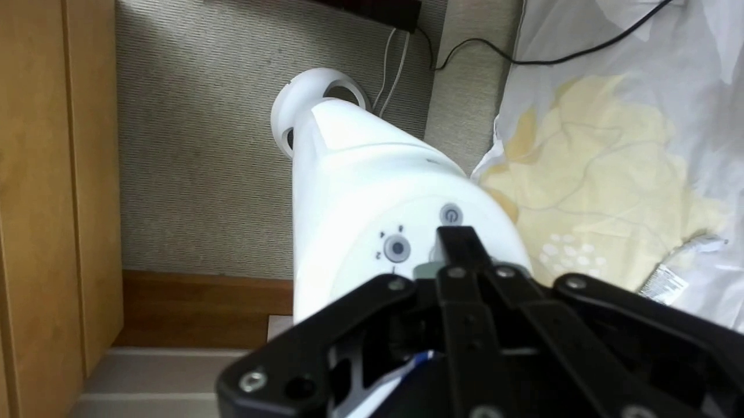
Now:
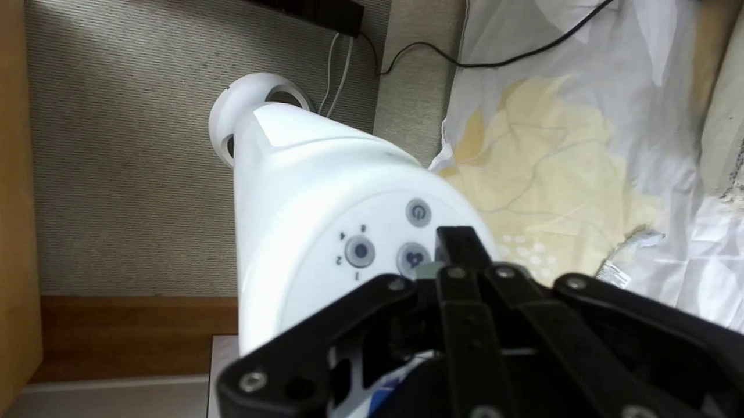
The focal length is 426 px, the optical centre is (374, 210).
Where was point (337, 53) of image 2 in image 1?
[394, 48]
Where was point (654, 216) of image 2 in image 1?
[716, 221]
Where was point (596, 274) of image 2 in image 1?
[648, 277]
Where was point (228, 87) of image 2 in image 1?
[289, 82]
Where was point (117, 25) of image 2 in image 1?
[192, 25]
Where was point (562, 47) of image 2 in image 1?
[621, 45]
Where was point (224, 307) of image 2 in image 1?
[280, 289]
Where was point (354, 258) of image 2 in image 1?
[391, 254]
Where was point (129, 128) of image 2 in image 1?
[200, 120]
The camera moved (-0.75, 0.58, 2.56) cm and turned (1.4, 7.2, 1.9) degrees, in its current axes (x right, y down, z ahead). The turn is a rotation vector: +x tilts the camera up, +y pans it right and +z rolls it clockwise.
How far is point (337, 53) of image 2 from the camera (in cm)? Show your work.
In image 1: (394, 48)
Lens distortion: small
With the camera's turn undone = (394, 48) rotated by (-1.4, -7.2, -1.9) degrees = (335, 60)
Parallax in y = 60 - 53 = 7 px, too small to triangulate
Estimated depth ≈ 102.6 cm
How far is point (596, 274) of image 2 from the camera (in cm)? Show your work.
In image 1: (648, 277)
Lens distortion: small
With the camera's turn undone = (648, 277) rotated by (-1.4, -7.2, -1.9) degrees = (581, 275)
Parallax in x = 581 - 596 = -15 px
Pixels from centre = 581 - 374 = 207 px
Depth = (focal length · move right - pixels from centre · move ahead) / parallax = (426 · (-0.75) - 207 · 2.56) / (-15) = (-319.5 - 529.92) / (-15) = -849.42 / (-15) = 56.6 cm
